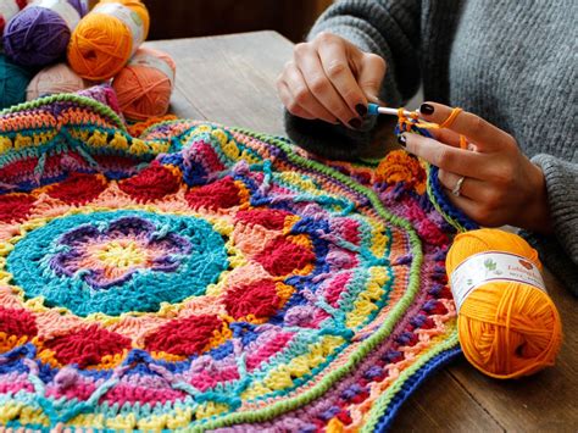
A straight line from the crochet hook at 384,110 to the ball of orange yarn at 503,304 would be 243 mm long.
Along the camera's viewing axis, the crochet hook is 933 mm out.
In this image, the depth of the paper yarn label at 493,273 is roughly 783 mm.
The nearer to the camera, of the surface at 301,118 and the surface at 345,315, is the surface at 345,315.
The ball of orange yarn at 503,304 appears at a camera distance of 758 mm.
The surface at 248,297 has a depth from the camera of 835 mm.
